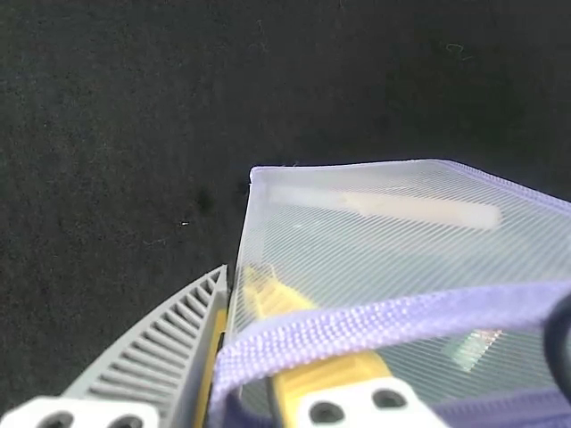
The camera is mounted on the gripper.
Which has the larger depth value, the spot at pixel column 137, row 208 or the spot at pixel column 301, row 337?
That's the spot at pixel column 137, row 208.

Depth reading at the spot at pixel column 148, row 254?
Approximately 27.5 cm.

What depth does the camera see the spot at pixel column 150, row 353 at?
I'd say 9.3 cm.

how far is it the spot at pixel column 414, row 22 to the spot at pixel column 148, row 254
Somewhere around 24.6 cm.

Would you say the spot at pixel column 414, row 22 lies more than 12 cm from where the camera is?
yep

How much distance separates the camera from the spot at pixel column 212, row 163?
I'd estimate 27.7 cm.

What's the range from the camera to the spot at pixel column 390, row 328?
Close to 9.3 cm.

